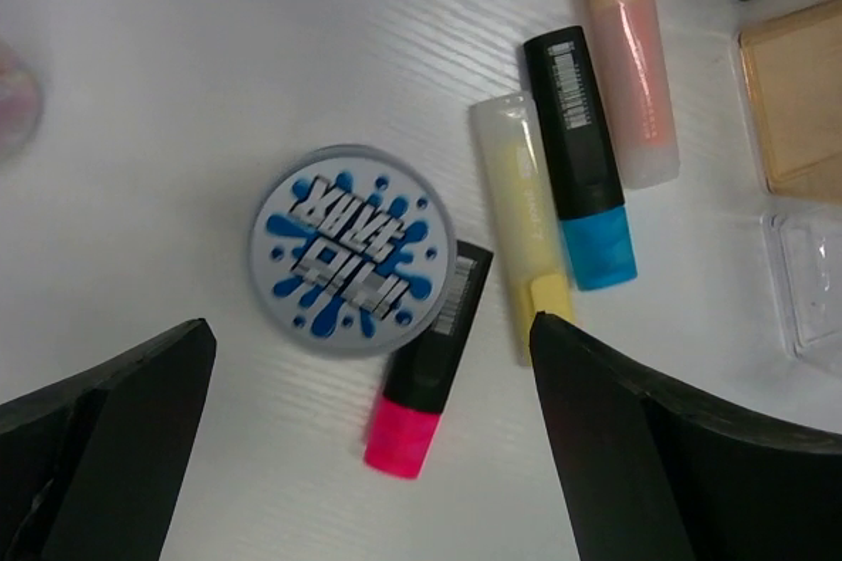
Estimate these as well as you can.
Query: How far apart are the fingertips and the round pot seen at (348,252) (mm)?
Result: From the fingertips, the distance to the round pot seen at (348,252) comes to 26 millimetres.
